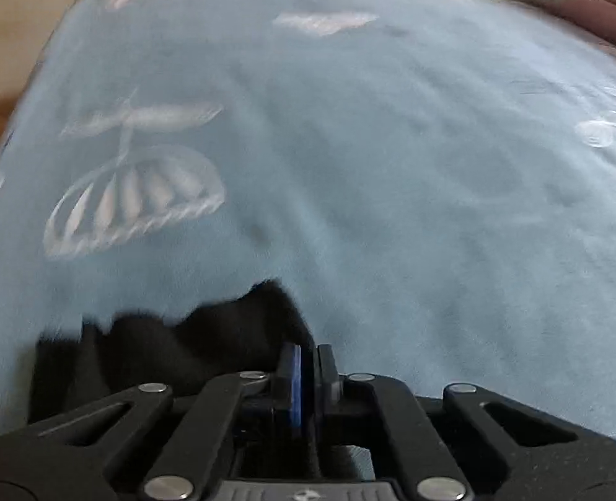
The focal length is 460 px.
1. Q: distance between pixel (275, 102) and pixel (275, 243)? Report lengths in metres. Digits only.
0.157
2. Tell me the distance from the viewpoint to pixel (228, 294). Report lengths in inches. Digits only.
8.1
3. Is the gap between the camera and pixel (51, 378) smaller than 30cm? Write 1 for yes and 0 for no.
1
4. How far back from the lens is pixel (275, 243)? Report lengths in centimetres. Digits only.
23.3
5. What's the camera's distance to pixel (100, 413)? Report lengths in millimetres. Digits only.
74
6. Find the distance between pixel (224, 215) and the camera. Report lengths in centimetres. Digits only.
24.6
